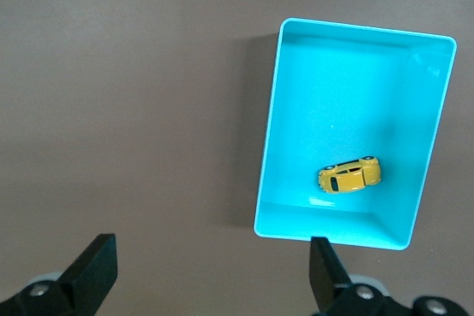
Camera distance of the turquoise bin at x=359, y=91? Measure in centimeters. ~55.8 cm
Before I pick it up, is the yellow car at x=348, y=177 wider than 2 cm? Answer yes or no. yes
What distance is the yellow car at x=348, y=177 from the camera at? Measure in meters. ~0.550 m
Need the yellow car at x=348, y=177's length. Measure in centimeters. ~10.4 cm
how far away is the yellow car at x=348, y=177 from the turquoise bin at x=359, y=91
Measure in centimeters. ~14.5 cm
